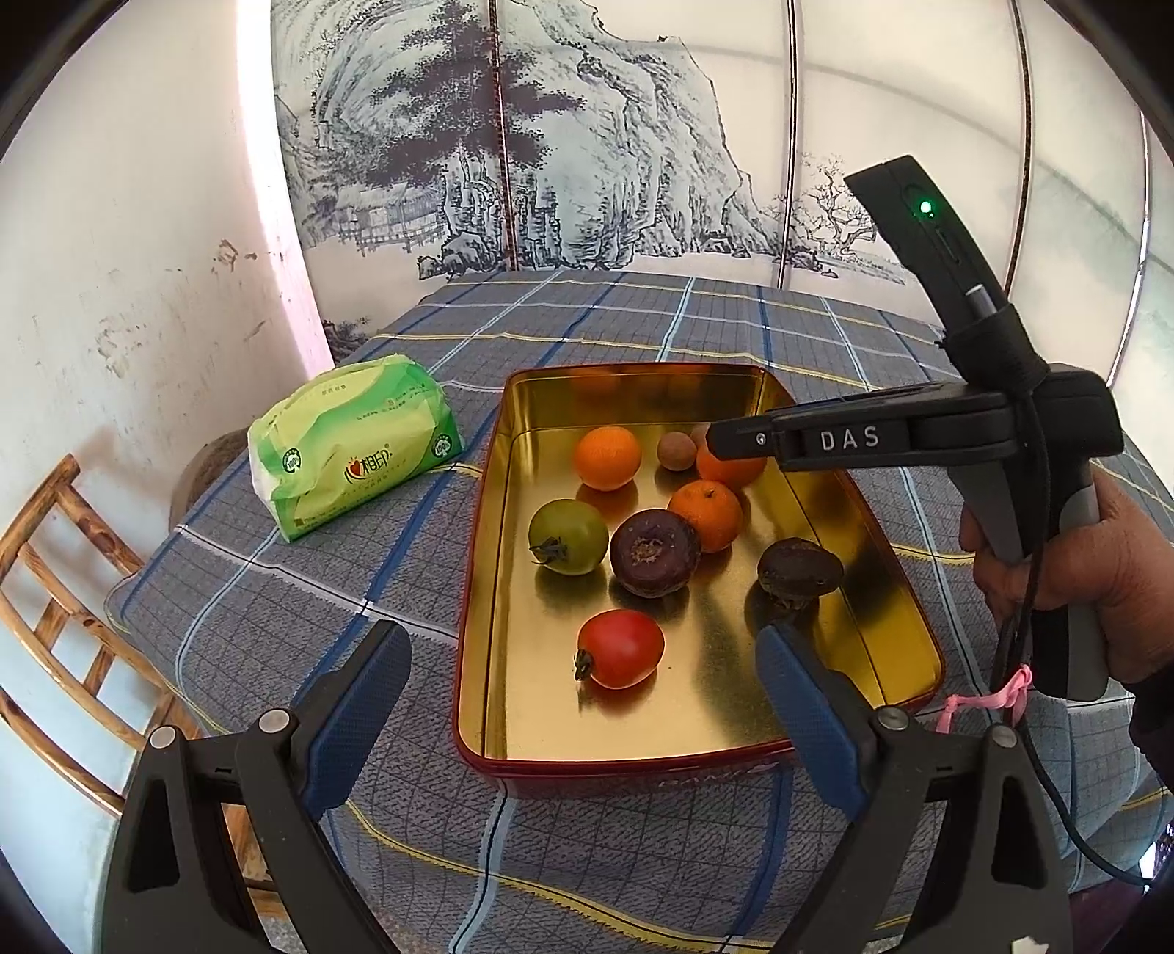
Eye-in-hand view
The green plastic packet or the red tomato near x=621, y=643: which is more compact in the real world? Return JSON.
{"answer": "red tomato"}
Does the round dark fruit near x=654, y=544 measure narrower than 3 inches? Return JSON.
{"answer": true}
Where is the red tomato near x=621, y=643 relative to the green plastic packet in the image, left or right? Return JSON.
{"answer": "right"}
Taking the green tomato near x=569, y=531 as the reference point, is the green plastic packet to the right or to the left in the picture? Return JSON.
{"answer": "left"}
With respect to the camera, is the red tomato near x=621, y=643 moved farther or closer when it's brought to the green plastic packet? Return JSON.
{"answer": "farther"}
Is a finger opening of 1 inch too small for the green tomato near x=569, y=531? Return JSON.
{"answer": true}
